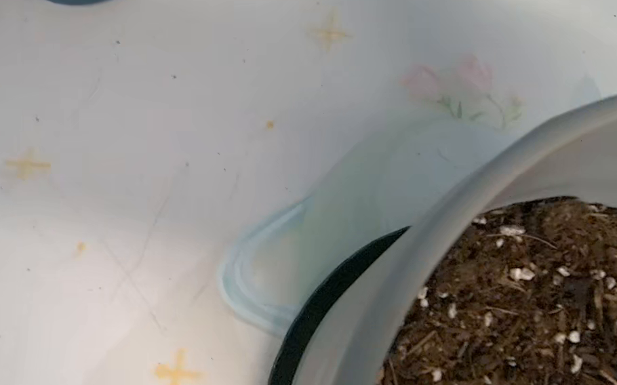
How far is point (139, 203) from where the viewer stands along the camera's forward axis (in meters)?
0.255

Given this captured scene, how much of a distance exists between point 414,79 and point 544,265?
0.566 feet

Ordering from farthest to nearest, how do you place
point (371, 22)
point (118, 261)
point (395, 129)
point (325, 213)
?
point (371, 22) > point (395, 129) > point (325, 213) > point (118, 261)

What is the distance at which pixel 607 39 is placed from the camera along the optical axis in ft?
1.134

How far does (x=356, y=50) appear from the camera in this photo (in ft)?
1.007

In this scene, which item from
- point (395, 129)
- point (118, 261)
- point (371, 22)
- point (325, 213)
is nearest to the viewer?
point (118, 261)

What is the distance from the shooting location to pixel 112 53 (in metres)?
0.279

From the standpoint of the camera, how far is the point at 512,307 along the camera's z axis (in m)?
0.161

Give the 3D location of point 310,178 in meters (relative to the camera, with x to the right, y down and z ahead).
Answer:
(0.001, -0.006, 0.274)

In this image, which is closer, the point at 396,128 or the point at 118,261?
the point at 118,261

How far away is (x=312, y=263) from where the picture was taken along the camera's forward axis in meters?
0.259

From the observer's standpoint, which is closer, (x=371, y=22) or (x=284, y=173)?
(x=284, y=173)

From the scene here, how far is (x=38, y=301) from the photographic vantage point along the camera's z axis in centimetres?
23.3

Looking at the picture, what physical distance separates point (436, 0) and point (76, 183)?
26.2 centimetres

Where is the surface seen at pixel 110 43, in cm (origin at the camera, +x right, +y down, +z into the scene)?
(-12.0, -8.4, 28.0)

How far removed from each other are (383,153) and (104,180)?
165mm

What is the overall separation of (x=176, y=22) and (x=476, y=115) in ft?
0.664

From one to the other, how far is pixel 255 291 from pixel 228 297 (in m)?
0.015

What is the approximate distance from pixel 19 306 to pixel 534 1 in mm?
384

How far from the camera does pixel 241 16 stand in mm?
301

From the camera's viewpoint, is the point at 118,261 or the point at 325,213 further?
the point at 325,213

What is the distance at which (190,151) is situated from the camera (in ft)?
0.880

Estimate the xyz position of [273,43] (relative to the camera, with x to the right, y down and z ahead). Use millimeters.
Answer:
(-23, -89, 298)
